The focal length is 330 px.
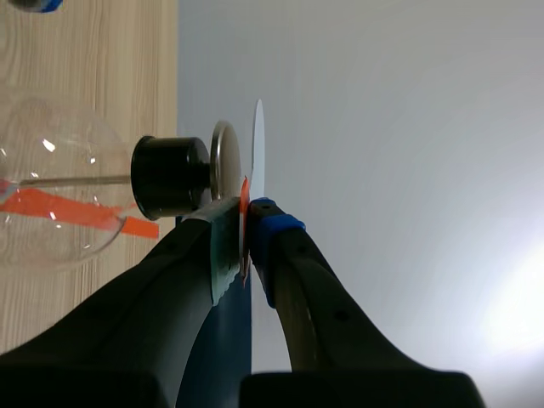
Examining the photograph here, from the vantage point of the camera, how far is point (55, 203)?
26.7 cm

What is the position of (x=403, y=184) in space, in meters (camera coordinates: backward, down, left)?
(-0.686, -0.038, -0.260)

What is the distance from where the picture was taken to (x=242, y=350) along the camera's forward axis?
0.682 m

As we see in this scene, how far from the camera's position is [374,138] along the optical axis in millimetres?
663

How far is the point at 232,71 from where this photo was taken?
0.634 meters

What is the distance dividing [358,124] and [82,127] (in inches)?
19.63

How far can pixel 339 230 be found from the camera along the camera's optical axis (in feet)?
2.330

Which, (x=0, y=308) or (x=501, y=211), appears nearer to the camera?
(x=0, y=308)

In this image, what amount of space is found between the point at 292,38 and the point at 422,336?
71.2cm

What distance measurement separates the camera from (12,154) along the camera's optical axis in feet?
0.736

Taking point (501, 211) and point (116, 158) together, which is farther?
point (501, 211)

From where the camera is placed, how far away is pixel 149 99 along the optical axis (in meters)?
0.429

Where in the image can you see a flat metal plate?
(225, 162)

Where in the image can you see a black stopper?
(171, 178)

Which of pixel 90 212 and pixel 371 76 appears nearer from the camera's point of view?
pixel 90 212

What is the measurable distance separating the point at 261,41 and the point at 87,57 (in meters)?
0.387

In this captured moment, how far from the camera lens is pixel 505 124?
65.7cm

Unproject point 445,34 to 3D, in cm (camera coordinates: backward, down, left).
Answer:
(-61.7, -31.6, -31.6)

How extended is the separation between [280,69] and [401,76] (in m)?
0.234
